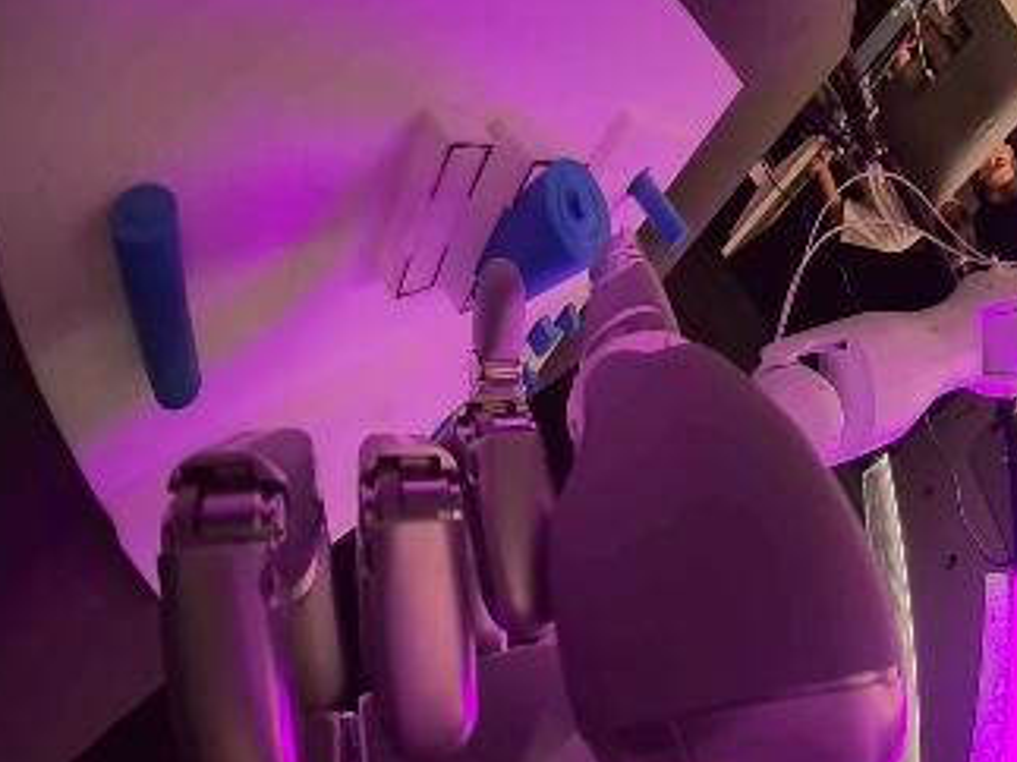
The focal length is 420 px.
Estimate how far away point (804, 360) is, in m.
0.366
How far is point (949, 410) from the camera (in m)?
2.333
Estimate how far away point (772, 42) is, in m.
0.270
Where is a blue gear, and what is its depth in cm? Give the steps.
Location: (558, 221)
Endpoints: (507, 206), (589, 264)
Apparent size = √((589 − 507)² + (264 − 206)²) = 100 px
Real size ≈ 3.4 cm
Depth = focal length × real size ÷ apparent size = 420 × 3.4 ÷ 100 = 14.3 cm
